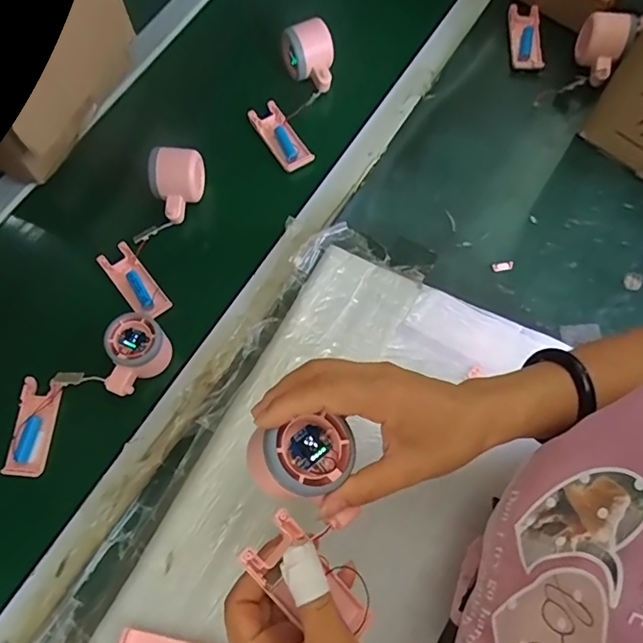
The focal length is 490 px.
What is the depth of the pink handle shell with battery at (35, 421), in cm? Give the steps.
Edge pixels: (53, 381), (28, 477)
Actual size ≈ 10.7 cm
Apparent size = √((53 - 28)² + (477 - 381)²) = 99 px
Distance = focal length · actual size / apparent size = 490 · 10.7 / 99 = 53.0 cm
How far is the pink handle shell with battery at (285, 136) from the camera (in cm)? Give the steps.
Edge pixels: (251, 109), (296, 170)
Actual size ≈ 9.8 cm
Apparent size = √((296 - 251)² + (170 - 109)²) = 76 px
Distance = focal length · actual size / apparent size = 490 · 9.8 / 76 = 63.2 cm
